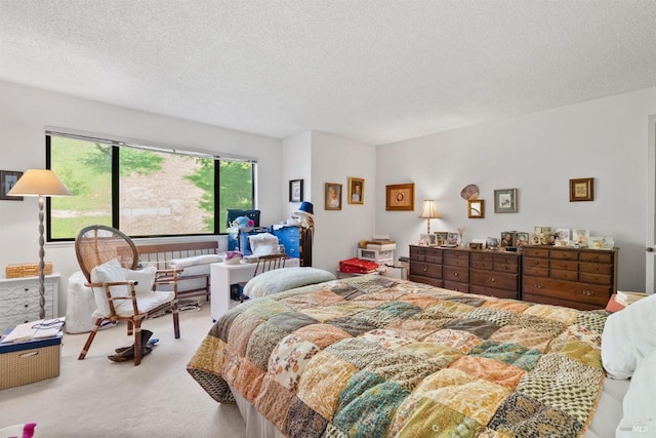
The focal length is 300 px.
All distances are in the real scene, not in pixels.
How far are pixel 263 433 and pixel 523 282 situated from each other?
347 centimetres

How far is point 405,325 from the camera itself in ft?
5.23

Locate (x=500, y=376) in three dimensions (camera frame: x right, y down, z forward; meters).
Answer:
(0.62, 0.57, 1.06)

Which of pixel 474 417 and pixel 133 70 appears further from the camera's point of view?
pixel 133 70

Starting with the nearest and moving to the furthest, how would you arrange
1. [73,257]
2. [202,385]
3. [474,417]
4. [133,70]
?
[474,417], [202,385], [133,70], [73,257]

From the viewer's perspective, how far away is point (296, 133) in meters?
5.10

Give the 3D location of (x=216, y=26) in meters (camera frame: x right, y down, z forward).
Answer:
(-0.82, -1.41, 2.17)

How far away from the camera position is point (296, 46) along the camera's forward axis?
2.42m

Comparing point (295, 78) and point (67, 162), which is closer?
point (295, 78)

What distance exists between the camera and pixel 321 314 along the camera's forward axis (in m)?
1.72

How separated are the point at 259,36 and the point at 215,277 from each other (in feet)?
8.50

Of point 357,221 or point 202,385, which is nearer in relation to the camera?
point 202,385

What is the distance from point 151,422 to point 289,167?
13.4 feet

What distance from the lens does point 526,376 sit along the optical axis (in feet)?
3.46

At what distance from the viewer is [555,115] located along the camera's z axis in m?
3.76

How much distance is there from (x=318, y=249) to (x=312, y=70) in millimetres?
2813

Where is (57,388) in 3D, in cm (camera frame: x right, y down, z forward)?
(-201, 126, 220)

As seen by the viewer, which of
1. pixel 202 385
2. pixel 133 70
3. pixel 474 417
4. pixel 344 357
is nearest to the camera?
pixel 474 417

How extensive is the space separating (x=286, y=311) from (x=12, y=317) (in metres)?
3.19

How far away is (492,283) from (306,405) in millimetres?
3507

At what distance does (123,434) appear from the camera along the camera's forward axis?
5.70 ft

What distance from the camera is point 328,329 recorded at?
4.84 feet

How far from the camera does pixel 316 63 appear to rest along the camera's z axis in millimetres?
2686
